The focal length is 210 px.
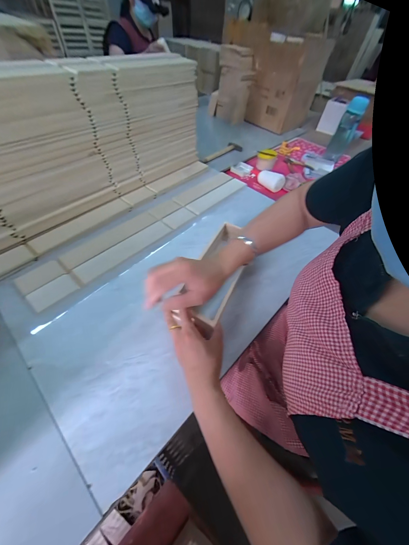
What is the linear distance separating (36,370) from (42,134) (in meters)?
0.47

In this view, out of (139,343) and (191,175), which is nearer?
(139,343)

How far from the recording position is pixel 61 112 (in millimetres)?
437

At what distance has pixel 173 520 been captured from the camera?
1.378ft

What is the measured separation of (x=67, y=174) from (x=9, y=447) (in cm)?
54.8

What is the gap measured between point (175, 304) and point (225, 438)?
0.605ft

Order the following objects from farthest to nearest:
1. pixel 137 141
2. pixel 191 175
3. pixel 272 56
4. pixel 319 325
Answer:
pixel 272 56 > pixel 191 175 > pixel 137 141 > pixel 319 325

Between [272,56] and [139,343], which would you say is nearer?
[139,343]

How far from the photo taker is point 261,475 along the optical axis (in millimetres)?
230

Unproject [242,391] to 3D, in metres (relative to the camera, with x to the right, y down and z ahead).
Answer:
(0.077, 0.237, 0.411)

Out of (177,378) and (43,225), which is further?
(43,225)

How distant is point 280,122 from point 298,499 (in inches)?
54.42

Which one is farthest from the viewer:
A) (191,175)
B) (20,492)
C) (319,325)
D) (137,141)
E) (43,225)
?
(191,175)

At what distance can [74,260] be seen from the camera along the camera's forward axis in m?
0.50

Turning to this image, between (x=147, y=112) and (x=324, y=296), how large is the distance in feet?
2.16

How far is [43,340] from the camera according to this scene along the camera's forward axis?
38.7cm

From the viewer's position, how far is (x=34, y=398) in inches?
13.13

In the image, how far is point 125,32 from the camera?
47.31 inches

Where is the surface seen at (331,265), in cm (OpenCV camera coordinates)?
(14.1, -0.8, 22.9)

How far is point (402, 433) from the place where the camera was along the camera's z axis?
128 millimetres

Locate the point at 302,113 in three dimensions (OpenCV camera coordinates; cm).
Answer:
(55.1, -89.9, 116.4)

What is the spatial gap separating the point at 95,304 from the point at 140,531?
1.516ft

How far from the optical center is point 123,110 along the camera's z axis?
53.1cm
